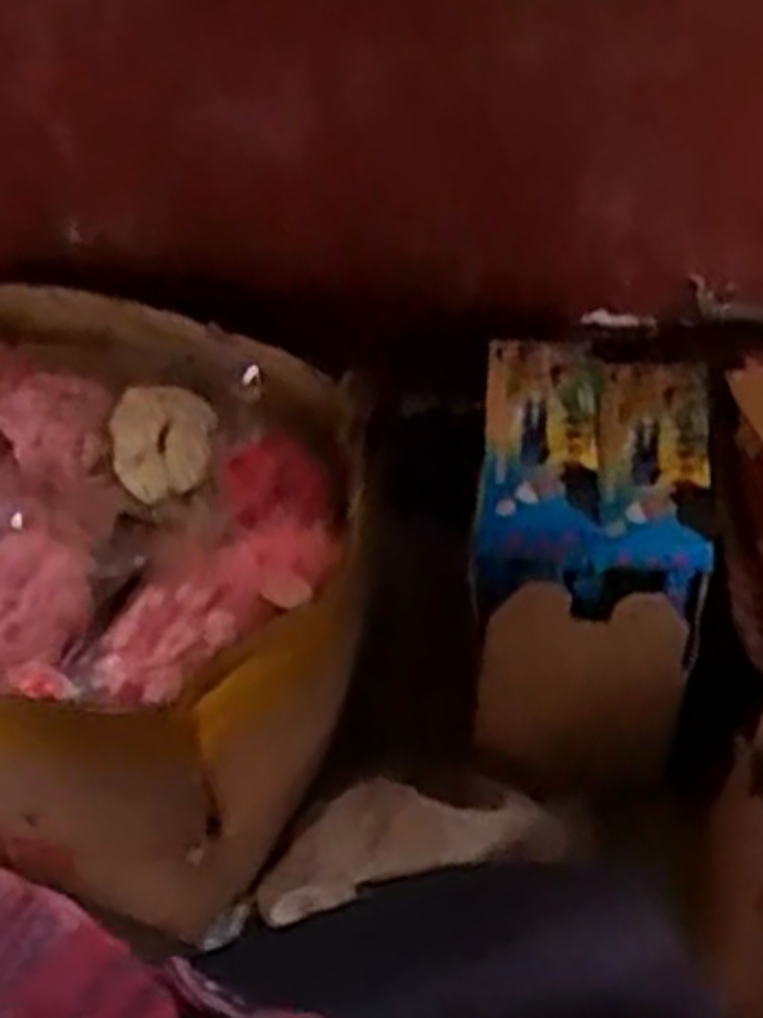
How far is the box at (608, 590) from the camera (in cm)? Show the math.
Edge pixels: (585, 348), (585, 787)
Physical span ~ 29.5 cm
Span in the image = 787 - 348 = 439 px
Focal length ~ 1380 px
Distance = focal length * physical span / span in the image = 1380 * 29.5 / 439 = 92.7 cm
